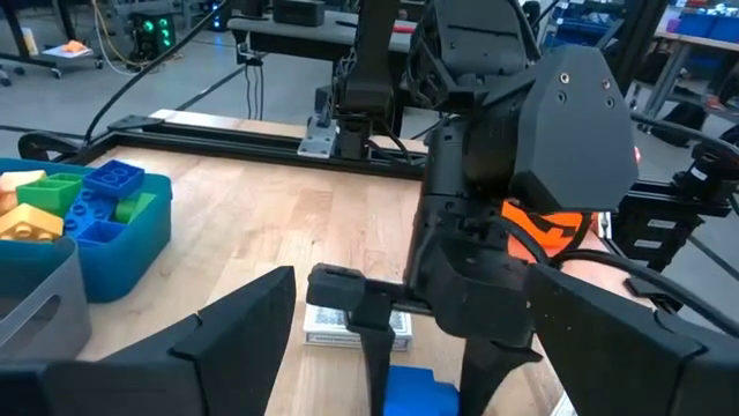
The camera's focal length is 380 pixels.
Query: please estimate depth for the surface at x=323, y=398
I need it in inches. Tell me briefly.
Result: I'd estimate 10.8 inches.
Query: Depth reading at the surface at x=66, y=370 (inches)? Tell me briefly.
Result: I'd say 1.5 inches.
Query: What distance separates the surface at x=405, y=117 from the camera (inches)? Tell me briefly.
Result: Looks like 37.0 inches.
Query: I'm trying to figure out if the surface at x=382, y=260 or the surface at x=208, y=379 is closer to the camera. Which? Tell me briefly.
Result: Closer: the surface at x=208, y=379
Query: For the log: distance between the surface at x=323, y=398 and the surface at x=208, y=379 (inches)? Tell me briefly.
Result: It comes to 9.4 inches.
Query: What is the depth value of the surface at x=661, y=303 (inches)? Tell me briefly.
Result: Maybe 16.3 inches.
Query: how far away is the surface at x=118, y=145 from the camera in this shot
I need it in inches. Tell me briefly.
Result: Roughly 22.2 inches.
